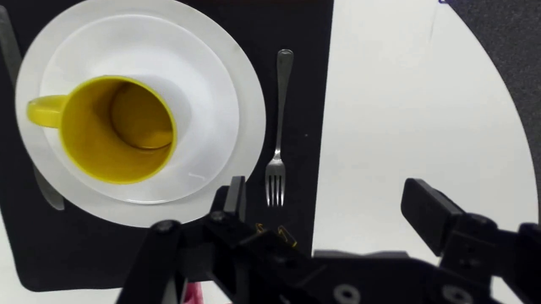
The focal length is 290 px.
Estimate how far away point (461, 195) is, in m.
0.409
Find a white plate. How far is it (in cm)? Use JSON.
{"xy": [134, 214], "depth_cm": 32.5}
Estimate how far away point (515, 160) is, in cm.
40.2
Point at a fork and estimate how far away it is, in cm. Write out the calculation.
Pixel: (275, 171)
Opposite edges: (273, 205), (283, 49)
Size in the image = sqrt((283 - 273)**2 + (205 - 49)**2) = 156 px
Real size ~ 19.0 cm
Distance = focal length * real size / size in the image = 290 * 19.0 / 156 = 35.3 cm
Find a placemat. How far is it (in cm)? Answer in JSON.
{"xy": [74, 249], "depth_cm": 35.6}
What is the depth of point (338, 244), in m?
0.407
